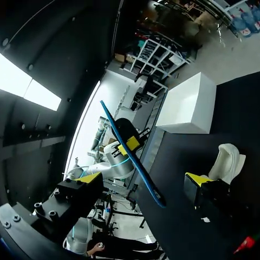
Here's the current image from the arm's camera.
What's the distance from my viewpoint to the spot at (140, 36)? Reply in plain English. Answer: Along the camera's viewing axis, the spot at (140, 36) is 2.31 m out.
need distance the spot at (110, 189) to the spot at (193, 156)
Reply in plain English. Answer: The distance of the spot at (110, 189) from the spot at (193, 156) is about 2.01 m.
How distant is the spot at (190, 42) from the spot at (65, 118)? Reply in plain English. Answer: The direct distance between the spot at (65, 118) and the spot at (190, 42) works out to 5.66 m.
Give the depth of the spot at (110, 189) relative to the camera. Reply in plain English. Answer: The spot at (110, 189) has a depth from the camera of 2.06 m.
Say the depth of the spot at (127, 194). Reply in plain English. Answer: Measured from the camera, the spot at (127, 194) is 1.99 m away.
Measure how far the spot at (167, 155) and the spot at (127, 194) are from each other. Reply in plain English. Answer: The distance separating the spot at (167, 155) and the spot at (127, 194) is roughly 1.69 m.
